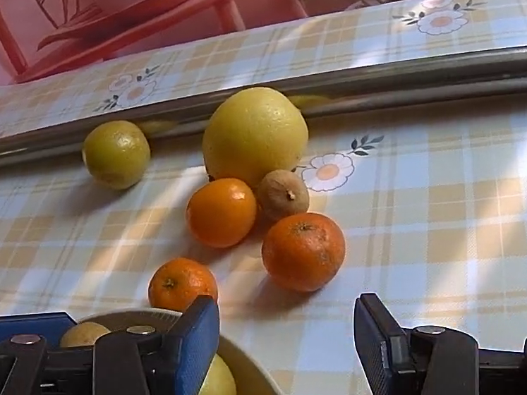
Operator: Sweeping your gaze down the frame from its upper edge, which would you notice first, the long steel tube or the brown kiwi-like fruit at (281,194)?
Robot: the long steel tube
Operator: Suppose this photo were printed on window glass so it reads correctly from indoors. Seen from outdoors, is the brown kiwi-like fruit at (281,194) to the right or left of the long steel tube?
Robot: right
Operator: Would shifting the brown kiwi-like fruit at (281,194) a little to the right in the picture bring it closer to the long steel tube there?
Robot: yes
